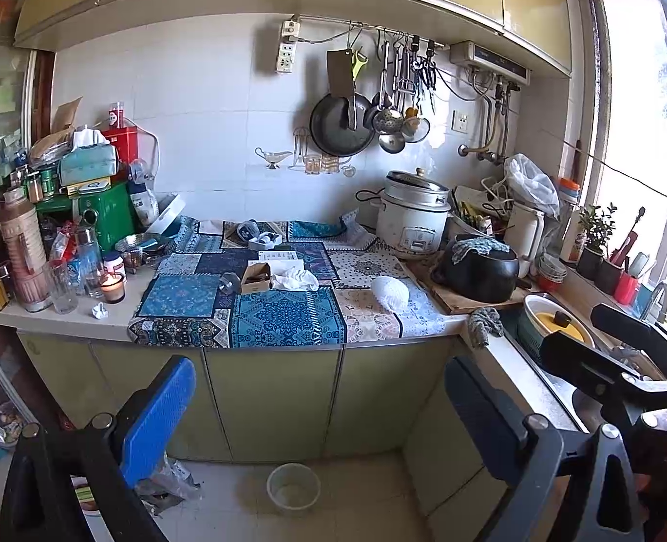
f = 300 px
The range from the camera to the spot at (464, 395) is 9.4 cm.
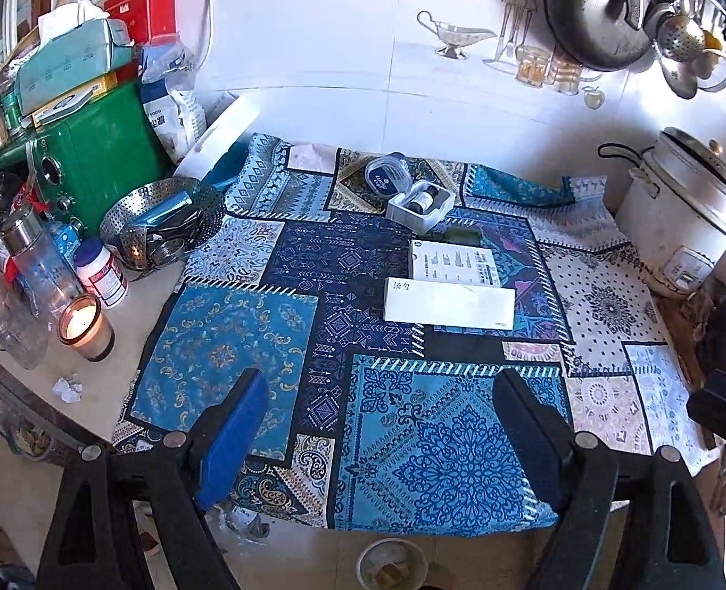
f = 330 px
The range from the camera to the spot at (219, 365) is 32.7 cm.
